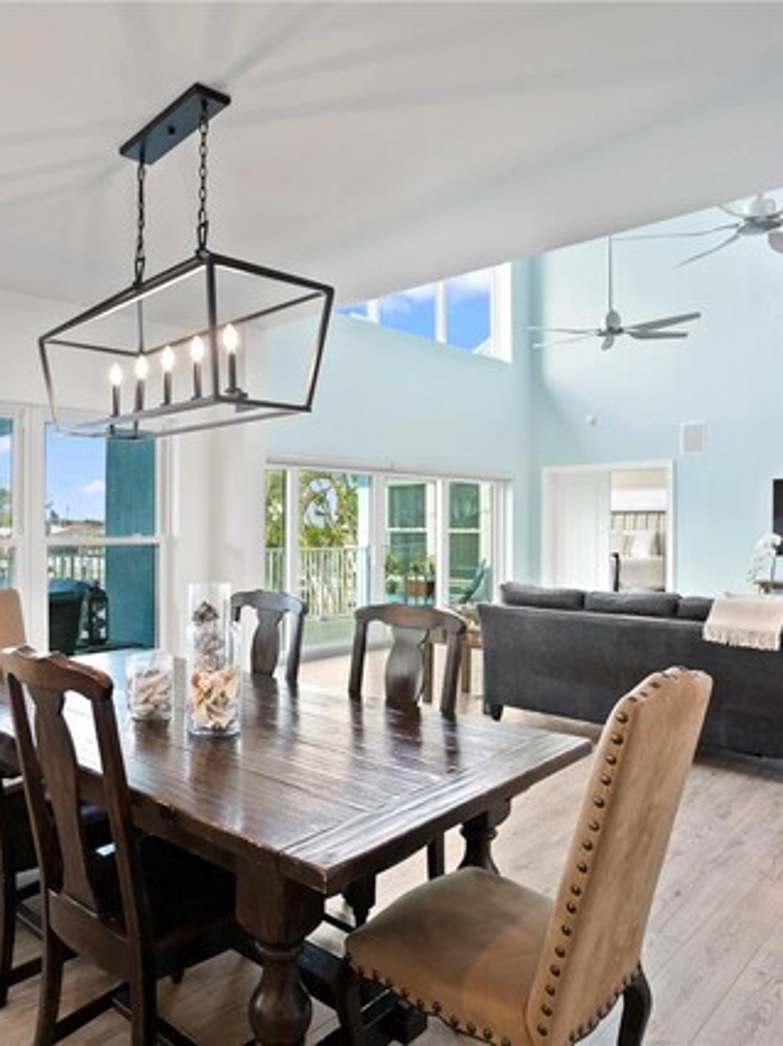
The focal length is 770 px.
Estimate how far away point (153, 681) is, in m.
2.44
